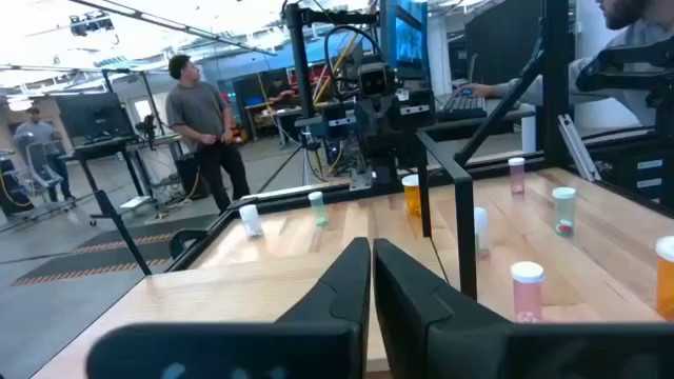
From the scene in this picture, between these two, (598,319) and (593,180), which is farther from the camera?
(593,180)

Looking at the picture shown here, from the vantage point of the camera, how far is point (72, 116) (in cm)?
308.0

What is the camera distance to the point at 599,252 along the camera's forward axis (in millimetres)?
340

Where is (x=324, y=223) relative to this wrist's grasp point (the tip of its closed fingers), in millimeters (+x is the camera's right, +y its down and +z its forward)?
(-33, 28, 414)

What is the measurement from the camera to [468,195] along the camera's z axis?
18.7 cm

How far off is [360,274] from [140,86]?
165.89 inches

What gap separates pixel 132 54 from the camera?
3.58 meters

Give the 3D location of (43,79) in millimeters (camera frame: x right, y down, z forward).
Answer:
(-3070, -1178, 3495)

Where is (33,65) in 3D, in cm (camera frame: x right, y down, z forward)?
(-312.3, -129.7, 343.7)

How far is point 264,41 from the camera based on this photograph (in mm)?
3676

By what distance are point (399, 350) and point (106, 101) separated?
3.90 metres

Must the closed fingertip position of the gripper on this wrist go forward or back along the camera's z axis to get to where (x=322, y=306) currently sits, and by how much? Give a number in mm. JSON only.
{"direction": "back", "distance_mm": 47}

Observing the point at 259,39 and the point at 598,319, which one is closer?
the point at 598,319

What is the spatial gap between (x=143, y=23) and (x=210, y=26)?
0.67 metres

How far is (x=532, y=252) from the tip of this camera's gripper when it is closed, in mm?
319

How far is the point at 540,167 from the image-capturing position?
56.9cm

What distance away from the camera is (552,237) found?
37.6cm

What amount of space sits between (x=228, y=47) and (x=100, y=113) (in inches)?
55.61

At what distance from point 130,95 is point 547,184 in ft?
13.38

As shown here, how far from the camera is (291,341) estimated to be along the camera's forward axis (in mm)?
35

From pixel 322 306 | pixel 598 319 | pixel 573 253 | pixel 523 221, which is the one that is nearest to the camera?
pixel 322 306

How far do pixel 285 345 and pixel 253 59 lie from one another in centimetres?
398.3

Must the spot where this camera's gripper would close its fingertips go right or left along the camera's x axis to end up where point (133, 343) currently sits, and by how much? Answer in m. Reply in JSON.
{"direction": "left", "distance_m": 0.031}

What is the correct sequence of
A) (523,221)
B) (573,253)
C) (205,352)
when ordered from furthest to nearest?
(523,221) → (573,253) → (205,352)

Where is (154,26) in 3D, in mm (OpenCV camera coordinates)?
(-1941, -1739, 3528)

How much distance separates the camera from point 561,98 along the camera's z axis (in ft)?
2.12

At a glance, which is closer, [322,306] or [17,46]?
[322,306]
